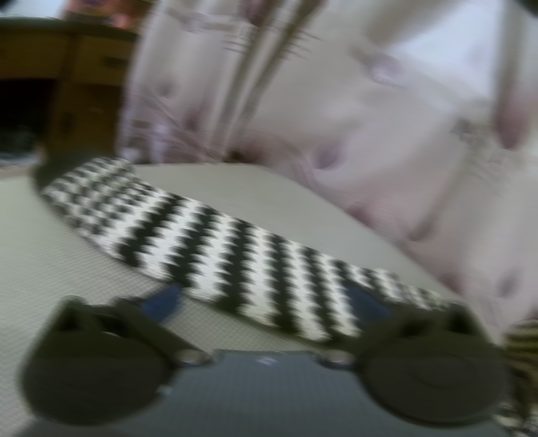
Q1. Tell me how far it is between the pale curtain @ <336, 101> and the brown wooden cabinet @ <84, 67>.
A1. The actual distance between the pale curtain @ <336, 101> and the brown wooden cabinet @ <84, 67> is close to 0.684m.

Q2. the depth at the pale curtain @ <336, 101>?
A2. From the lens, the pale curtain @ <336, 101> is about 0.469m away.

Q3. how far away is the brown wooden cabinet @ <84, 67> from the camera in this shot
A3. In camera coordinates, the brown wooden cabinet @ <84, 67> has a depth of 0.454m.

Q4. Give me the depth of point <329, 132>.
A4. The camera is separated from point <329, 132> by 0.506m.

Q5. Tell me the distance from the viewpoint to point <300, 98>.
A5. Point <300, 98> sits 0.483m from the camera.

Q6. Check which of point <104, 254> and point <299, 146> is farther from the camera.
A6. Ranking point <104, 254> and point <299, 146> by depth, the farther comes out as point <299, 146>.

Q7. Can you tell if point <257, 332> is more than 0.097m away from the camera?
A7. yep

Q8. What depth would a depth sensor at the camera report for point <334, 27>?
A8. The camera depth at point <334, 27> is 0.387m.

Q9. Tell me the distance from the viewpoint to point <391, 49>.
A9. From where the picture was taken, point <391, 49> is about 0.380m away.

